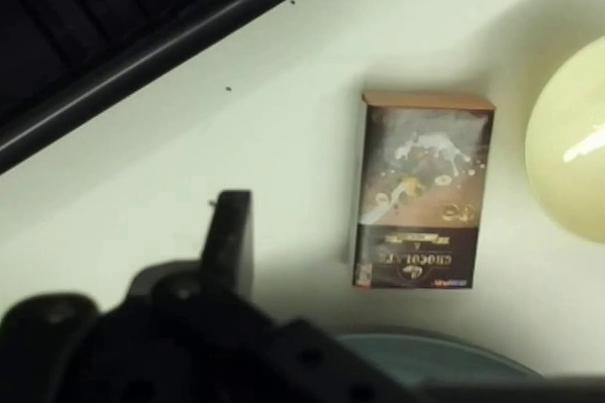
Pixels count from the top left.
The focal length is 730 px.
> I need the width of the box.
4.6 centimeters
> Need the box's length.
7.5 centimeters
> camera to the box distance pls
26.4 centimeters
